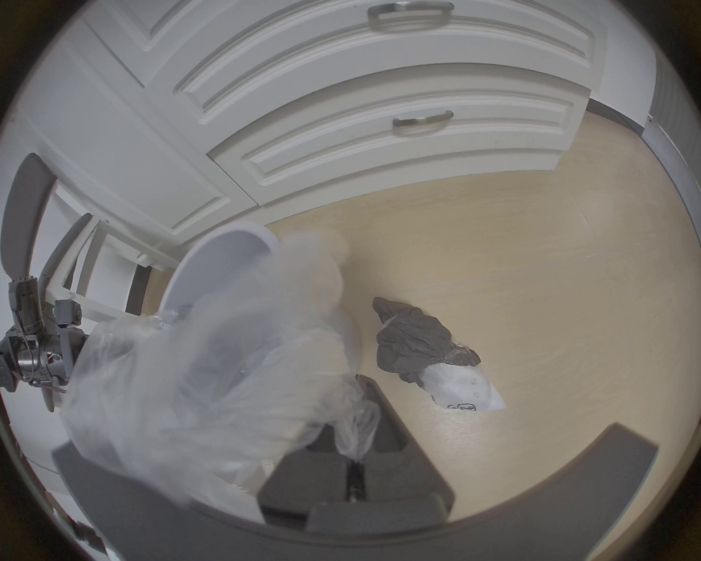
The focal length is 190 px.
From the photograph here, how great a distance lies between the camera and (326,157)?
1.087 ft

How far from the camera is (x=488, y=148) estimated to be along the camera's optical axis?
0.946 ft

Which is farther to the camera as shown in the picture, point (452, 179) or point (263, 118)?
point (452, 179)

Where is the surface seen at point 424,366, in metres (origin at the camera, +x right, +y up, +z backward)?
(0.087, -0.101, -0.205)

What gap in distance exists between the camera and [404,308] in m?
0.254

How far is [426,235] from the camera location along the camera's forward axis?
360mm

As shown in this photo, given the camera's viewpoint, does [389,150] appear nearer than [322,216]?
Yes

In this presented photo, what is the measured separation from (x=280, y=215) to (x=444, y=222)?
0.412m

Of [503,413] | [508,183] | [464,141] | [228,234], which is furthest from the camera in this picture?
[508,183]

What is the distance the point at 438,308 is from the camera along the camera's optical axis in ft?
1.013

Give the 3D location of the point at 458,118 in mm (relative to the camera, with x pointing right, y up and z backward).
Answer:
(192, 288, -243)

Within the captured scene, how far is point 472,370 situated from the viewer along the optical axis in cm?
20.3

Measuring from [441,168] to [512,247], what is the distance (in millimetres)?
228

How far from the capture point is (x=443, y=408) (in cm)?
24.9

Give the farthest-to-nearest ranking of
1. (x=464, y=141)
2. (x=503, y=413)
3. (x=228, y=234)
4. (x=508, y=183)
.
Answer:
(x=508, y=183)
(x=464, y=141)
(x=503, y=413)
(x=228, y=234)

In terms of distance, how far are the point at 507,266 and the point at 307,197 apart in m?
0.461

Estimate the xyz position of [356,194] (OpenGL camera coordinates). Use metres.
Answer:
(0.016, 0.212, -0.440)

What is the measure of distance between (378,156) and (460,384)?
0.404 meters

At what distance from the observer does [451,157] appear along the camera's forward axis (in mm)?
332

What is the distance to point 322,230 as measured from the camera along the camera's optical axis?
444mm

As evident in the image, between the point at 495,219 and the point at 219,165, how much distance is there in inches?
22.79

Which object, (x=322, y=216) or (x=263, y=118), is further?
(x=322, y=216)

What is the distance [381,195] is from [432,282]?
0.793ft
